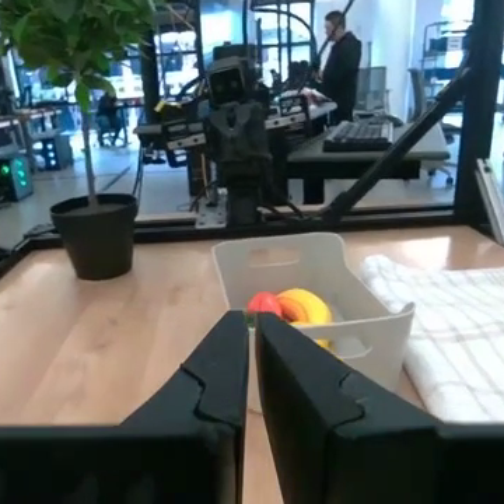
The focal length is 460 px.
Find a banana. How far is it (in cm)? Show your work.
Pixel: (307, 310)
Opposite edges: (282, 306), (326, 306)
Size in pixels = 326 - 282 = 44 px
True size ≈ 4.3 cm
Depth = focal length * true size / size in pixels = 460 * 4.3 / 44 = 45.0 cm
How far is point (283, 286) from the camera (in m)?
0.490
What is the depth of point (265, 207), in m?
0.762
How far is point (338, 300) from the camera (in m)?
0.482
